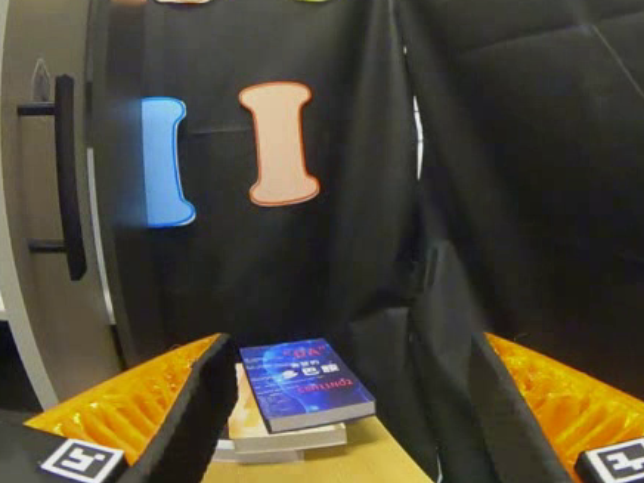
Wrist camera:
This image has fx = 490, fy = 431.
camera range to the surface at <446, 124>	46 cm.
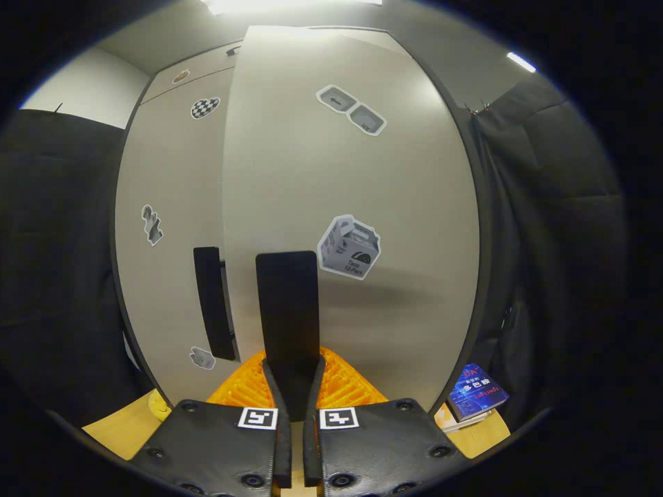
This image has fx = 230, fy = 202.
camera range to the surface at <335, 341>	16 cm.
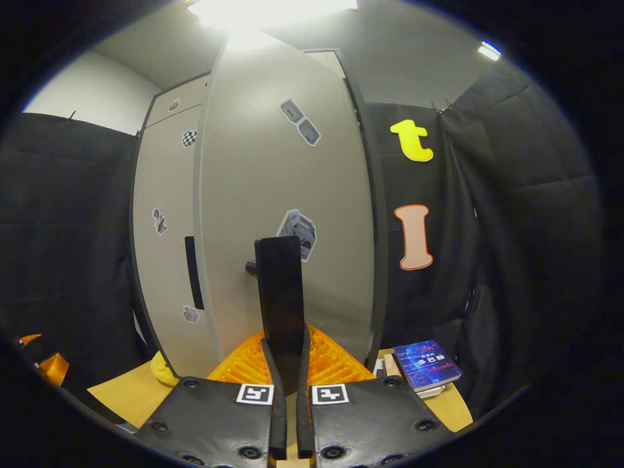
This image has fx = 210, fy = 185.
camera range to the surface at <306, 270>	14 cm.
